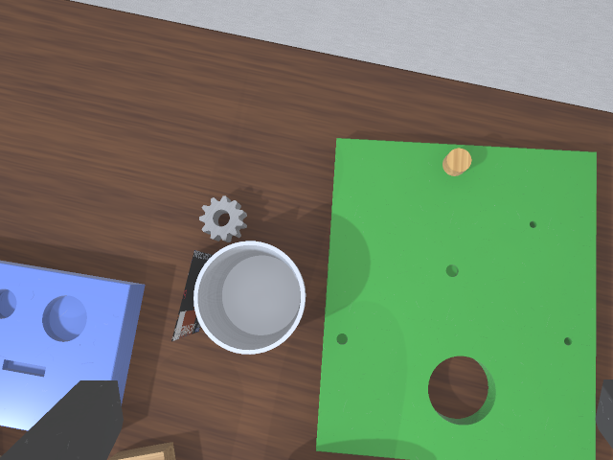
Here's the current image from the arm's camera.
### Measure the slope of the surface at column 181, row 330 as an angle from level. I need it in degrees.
Around 90°.

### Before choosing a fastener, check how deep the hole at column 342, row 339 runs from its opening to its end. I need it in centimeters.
Around 0.6 cm.

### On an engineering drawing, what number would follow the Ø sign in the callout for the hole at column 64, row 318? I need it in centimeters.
Around 3.0 cm.

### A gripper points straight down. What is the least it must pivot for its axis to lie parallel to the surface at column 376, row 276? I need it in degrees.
Around 90°.

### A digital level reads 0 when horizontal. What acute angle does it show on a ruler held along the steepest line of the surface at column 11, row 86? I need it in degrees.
Around 0°.

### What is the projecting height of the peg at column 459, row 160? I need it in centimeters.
Around 1.2 cm.

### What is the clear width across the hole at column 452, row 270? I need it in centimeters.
Around 0.8 cm.

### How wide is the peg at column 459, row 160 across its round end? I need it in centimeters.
Around 1.6 cm.

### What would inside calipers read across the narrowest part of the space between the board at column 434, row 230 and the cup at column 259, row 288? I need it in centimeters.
Around 1.4 cm.

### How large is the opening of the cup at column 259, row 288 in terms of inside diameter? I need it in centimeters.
Around 6.1 cm.

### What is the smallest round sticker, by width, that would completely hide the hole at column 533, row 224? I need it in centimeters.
Around 0.5 cm.

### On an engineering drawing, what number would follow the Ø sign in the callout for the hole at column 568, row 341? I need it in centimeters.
Around 0.5 cm.

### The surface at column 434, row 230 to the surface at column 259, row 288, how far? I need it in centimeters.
Around 12.6 cm.

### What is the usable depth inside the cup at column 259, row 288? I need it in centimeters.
Around 5.0 cm.

